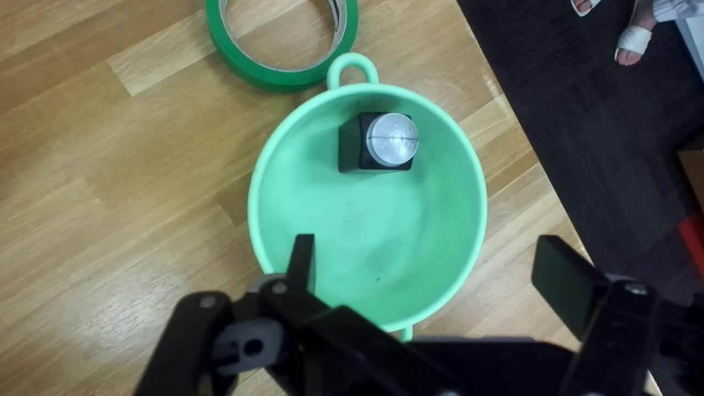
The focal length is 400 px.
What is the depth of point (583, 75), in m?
1.266
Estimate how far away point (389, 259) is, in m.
0.306
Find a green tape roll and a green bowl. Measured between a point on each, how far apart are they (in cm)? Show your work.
Green tape roll: at (278, 80), depth ≈ 25.6 cm
Green bowl: at (357, 220), depth ≈ 29.8 cm
Difference in the image plane ≈ 10.5 cm
Depth difference = 29.8 − 25.6 = 4.2 cm
Total distance = √(difference in the image plane² + depth difference²) = √(10.5² + 4.2²) = 11.3 cm
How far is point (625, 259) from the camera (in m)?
1.333
